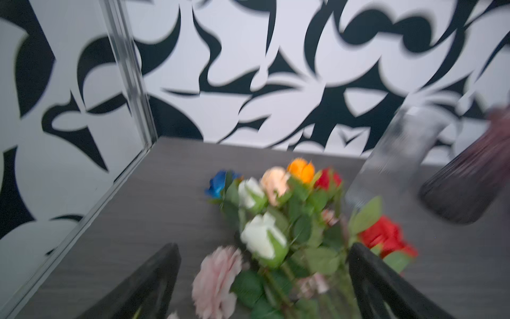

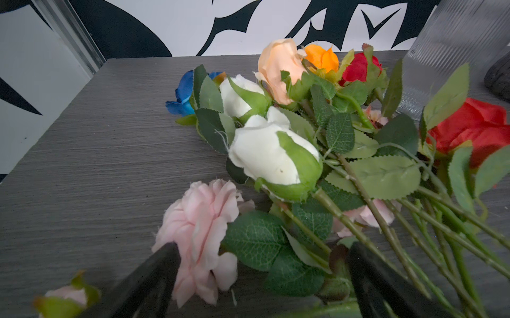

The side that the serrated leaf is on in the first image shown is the right.
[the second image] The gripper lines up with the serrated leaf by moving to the right.
